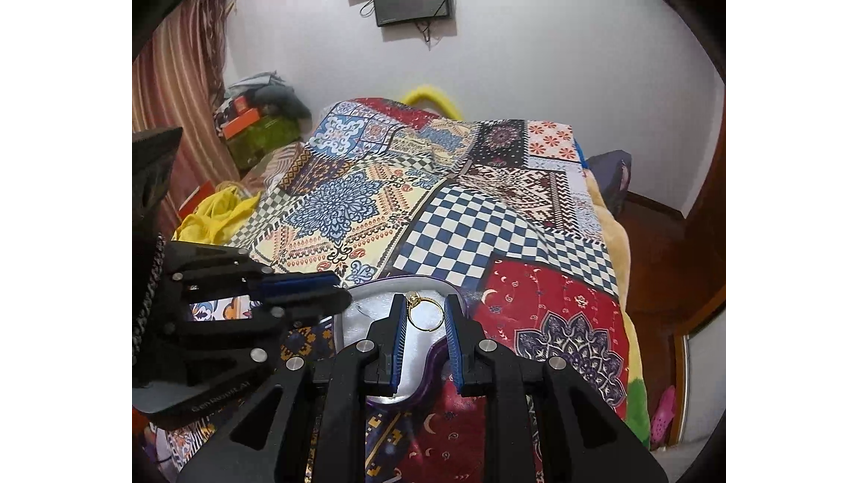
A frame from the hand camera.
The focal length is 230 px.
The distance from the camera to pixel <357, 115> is 0.504 metres.
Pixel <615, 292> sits 0.178 metres from the camera.
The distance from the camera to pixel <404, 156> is 0.401 metres.
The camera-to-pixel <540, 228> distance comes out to 0.268 metres.
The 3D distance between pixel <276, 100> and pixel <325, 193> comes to 1.472 metres.
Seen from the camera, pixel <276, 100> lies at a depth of 1.089 metres.
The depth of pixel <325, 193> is 0.304 metres.
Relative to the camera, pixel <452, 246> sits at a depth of 0.230 metres.
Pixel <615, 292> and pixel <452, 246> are 0.192 metres apart.
